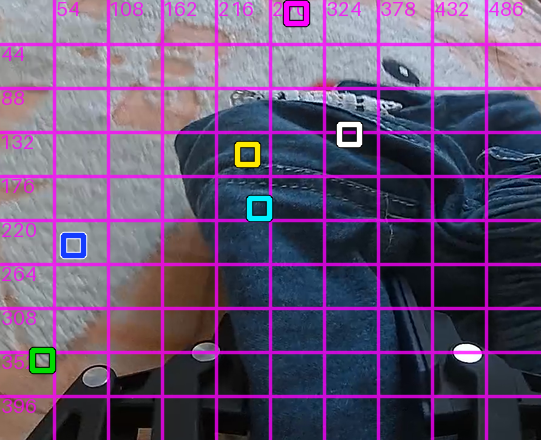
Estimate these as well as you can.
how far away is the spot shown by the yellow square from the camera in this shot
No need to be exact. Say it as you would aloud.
four inches

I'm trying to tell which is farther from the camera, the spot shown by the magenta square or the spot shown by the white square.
the spot shown by the magenta square

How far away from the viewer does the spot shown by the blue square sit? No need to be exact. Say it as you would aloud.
six inches

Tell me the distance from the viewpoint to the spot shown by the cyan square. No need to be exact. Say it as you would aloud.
four inches

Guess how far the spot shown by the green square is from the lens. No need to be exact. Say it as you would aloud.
five inches

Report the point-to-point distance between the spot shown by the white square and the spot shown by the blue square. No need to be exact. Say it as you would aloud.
five inches

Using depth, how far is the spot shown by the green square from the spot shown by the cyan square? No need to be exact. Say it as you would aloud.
four inches

